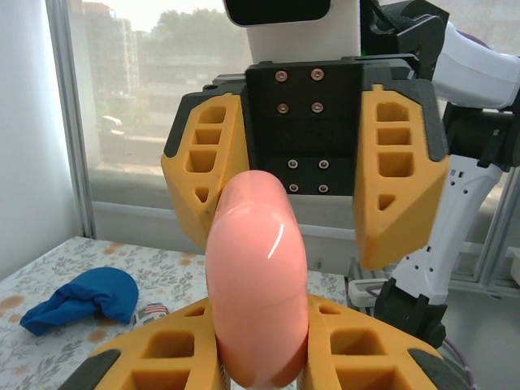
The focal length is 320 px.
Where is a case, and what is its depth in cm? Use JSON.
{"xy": [256, 284], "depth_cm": 5.9}
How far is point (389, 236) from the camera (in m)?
0.088
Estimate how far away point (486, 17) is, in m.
0.646
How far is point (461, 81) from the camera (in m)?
0.308
